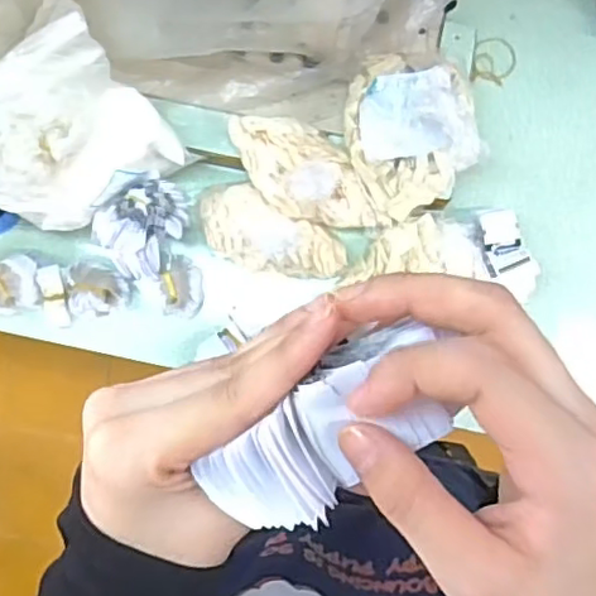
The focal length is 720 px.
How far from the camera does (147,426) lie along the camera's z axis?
228 millimetres

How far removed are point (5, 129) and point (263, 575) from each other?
0.400 m

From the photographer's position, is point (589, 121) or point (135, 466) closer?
point (135, 466)

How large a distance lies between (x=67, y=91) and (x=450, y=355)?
1.472ft

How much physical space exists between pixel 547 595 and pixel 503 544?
0.061 feet

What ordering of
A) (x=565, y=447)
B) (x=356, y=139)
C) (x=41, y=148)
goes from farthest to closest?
1. (x=356, y=139)
2. (x=41, y=148)
3. (x=565, y=447)

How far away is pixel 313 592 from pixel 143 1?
0.431m

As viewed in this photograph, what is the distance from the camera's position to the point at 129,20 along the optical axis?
55.5cm

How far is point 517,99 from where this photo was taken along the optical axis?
701 mm

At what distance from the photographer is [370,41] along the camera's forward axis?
0.650 metres

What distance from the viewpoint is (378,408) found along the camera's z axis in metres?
0.210

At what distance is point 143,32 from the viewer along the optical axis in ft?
1.829

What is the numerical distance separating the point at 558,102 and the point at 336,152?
24.4 cm

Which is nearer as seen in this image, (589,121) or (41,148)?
(41,148)

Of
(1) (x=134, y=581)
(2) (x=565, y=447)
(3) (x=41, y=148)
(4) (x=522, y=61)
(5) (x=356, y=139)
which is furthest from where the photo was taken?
(4) (x=522, y=61)

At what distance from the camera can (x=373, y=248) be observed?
663 mm

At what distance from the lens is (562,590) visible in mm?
216

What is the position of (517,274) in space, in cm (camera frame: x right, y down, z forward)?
(19.7, -2.2, 65.7)

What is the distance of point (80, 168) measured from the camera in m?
0.584

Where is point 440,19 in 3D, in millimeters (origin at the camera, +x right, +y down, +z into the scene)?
(139, -272, 688)

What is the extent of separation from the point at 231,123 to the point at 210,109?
0.122ft

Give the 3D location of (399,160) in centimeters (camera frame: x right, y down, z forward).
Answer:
(8.9, -12.0, 62.7)

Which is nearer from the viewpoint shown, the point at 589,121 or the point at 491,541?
the point at 491,541
